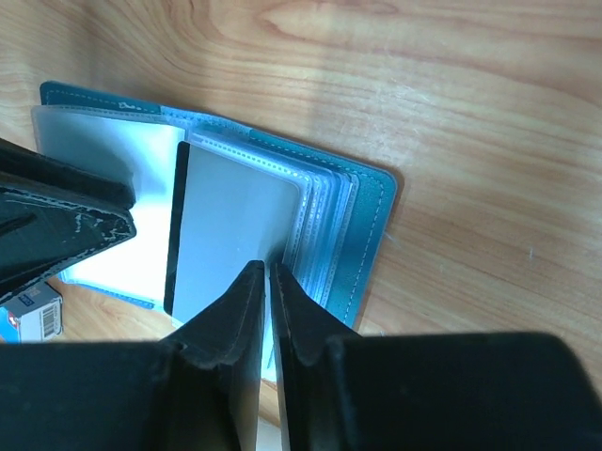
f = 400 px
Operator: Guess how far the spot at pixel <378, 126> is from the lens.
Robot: 13.1 cm from the camera.
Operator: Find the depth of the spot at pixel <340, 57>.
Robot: I'd say 13.1 cm.
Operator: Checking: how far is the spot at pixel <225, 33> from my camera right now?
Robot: About 14.9 cm from the camera.
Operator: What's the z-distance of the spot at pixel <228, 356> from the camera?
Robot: Approximately 6.4 cm.
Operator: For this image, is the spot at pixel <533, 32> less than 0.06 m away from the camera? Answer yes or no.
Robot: no
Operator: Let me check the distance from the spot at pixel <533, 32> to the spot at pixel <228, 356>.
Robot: Close to 10.7 cm.
